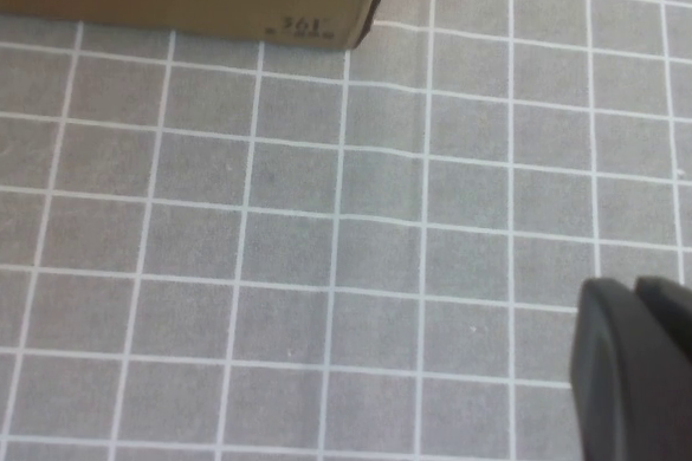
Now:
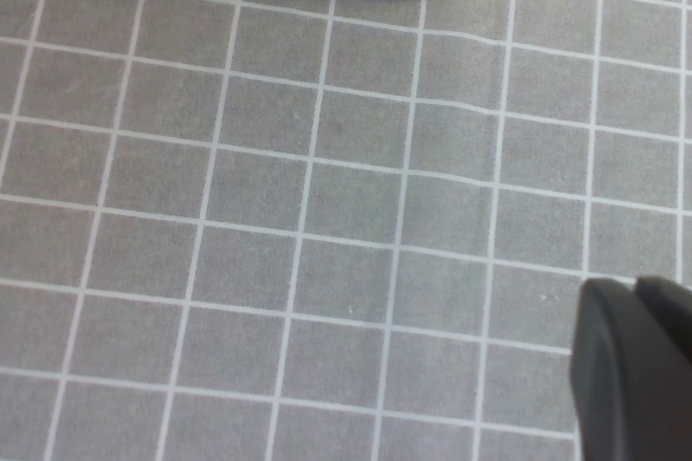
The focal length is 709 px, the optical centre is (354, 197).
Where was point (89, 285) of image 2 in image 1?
[27, 345]
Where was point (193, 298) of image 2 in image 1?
[132, 352]
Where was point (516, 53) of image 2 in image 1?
[436, 100]
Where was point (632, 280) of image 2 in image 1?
[555, 308]
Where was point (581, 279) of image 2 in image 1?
[509, 310]
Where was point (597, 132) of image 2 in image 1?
[515, 170]
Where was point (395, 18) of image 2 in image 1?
[321, 71]
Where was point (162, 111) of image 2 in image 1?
[97, 170]
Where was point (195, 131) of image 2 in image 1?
[130, 188]
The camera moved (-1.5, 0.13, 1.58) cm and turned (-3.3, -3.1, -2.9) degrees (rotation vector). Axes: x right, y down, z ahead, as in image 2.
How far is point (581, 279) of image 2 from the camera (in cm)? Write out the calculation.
Same point in image 1: (509, 310)
Lens distortion: small
Corrected for the turn = (509, 310) rotated by (3.3, 3.1, 2.9) degrees = (543, 278)
Disparity in x = 543 - 581 = -38 px
Pixels from centre = 543 - 354 = 189 px
Depth = (focal length · move right - pixels from centre · move ahead) / disparity = (709 · (-1.5) - 189 · 1.58) / (-38) = (-1063.5 - 298.62) / (-38) = -1362.12 / (-38) = 35.8 cm
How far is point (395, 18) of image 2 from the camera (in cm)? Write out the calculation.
Same point in image 1: (321, 71)
Lens distortion: small
Corrected for the turn = (321, 71) rotated by (3.3, 3.1, 2.9) degrees = (367, 28)
Disparity in x = 367 - 395 = -28 px
Pixels from centre = 367 - 354 = 13 px
Depth = (focal length · move right - pixels from centre · move ahead) / disparity = (709 · (-1.5) - 13 · 1.58) / (-28) = (-1063.5 - 20.54) / (-28) = -1084.04 / (-28) = 38.7 cm
